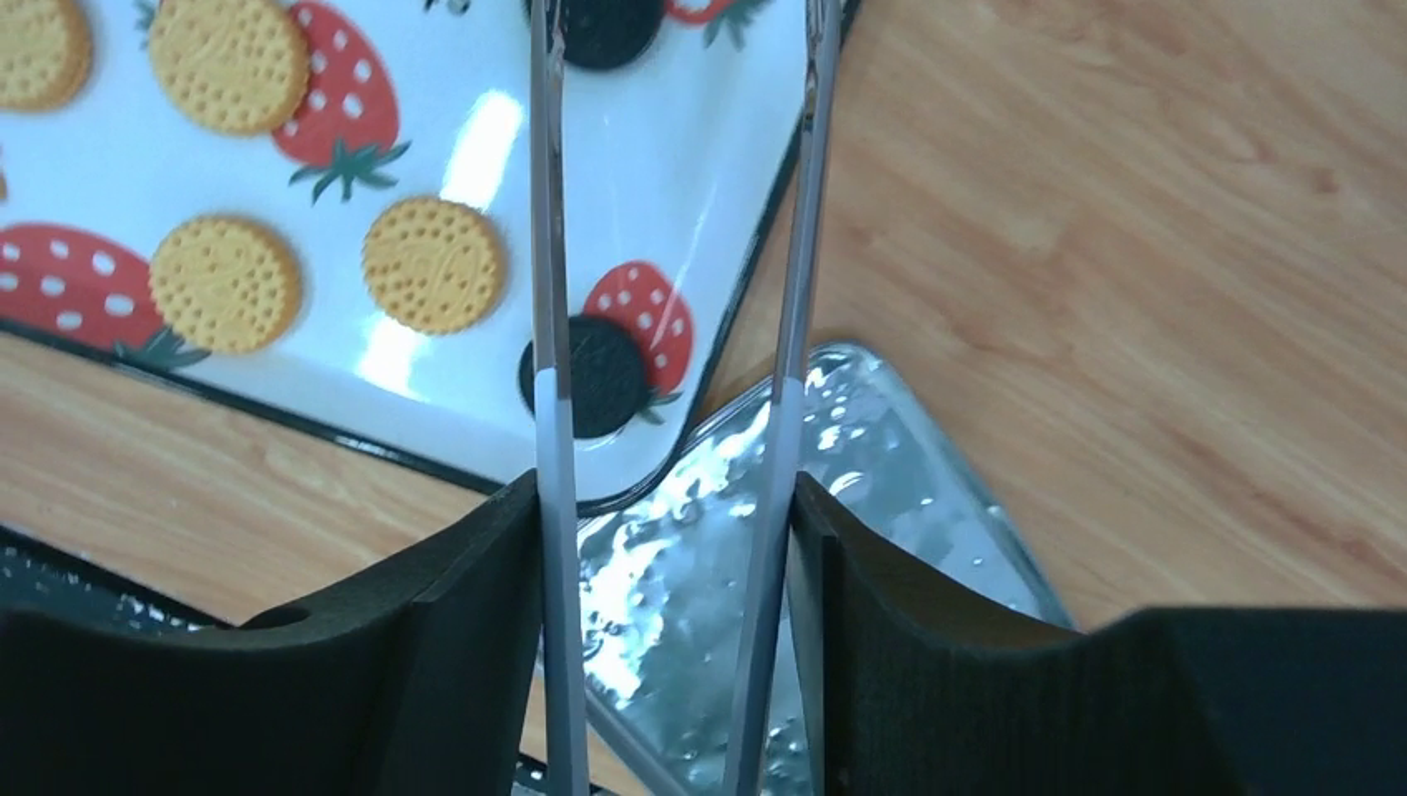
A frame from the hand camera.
the golden cookie seen at (226, 286) ↔ the tray seen at (681, 120) distance (centimetres):
17.0
estimated width of the golden cookie seen at (226, 286) (centimetres):
5.0
